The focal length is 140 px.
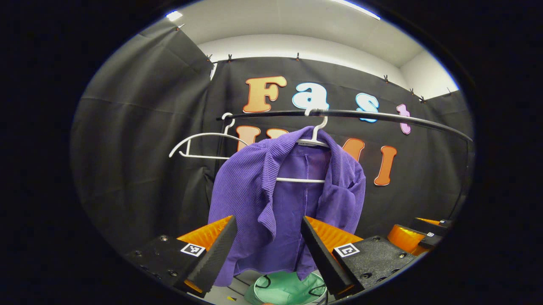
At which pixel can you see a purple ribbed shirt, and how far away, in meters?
[288,199], 0.303 meters

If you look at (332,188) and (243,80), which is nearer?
(332,188)

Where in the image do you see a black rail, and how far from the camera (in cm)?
(373, 116), 20.2 cm

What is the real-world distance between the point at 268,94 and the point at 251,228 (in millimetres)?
802

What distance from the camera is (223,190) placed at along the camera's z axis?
237 millimetres

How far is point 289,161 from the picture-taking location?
29.2cm

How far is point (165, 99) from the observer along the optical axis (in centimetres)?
49.2

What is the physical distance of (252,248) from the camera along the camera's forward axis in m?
0.25

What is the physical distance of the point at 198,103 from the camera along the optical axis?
77.1 centimetres

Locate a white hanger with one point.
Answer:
(312, 142)

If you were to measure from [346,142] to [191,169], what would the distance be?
3.202ft

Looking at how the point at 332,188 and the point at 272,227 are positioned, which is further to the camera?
the point at 332,188

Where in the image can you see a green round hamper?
(290,290)

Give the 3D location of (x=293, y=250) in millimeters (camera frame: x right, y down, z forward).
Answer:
(68, 329, 301)

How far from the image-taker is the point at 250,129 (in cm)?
78.8

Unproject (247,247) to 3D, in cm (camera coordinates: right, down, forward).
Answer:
(-5.5, 25.5, 24.7)

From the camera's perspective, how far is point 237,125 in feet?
2.60

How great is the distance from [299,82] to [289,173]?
751mm

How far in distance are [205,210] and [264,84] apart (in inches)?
42.38

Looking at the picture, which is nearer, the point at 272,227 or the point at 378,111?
the point at 272,227

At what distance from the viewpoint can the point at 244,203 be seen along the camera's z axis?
9.61 inches
